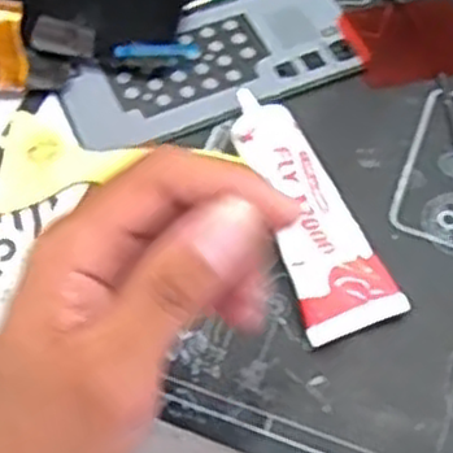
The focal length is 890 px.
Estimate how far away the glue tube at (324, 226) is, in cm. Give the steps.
Endpoints: (248, 92), (344, 338)
Physical span ≈ 12.2 cm
Span in pixels = √((344 − 248)² + (338 − 92)²) = 264 px
Depth = focal length × physical span ÷ span in pixels = 890 × 12.2 ÷ 264 = 41.1 cm
